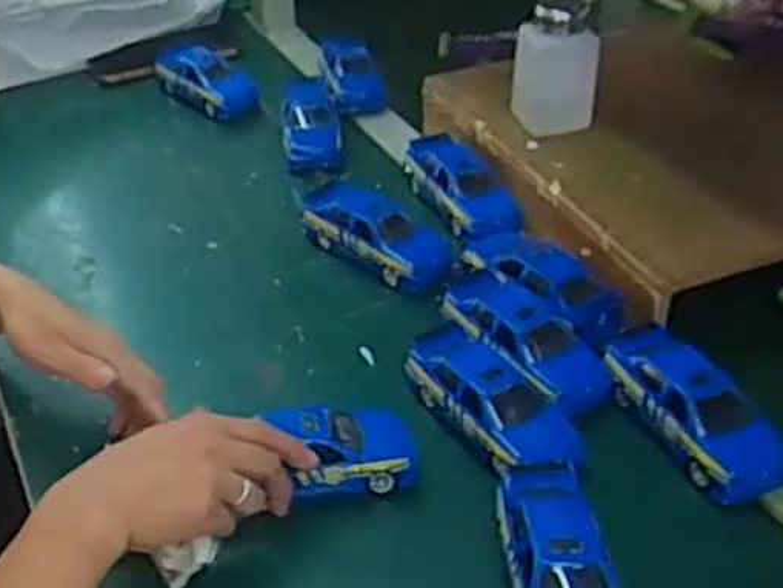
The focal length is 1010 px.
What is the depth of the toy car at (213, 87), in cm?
106.5
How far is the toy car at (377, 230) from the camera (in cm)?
81.7
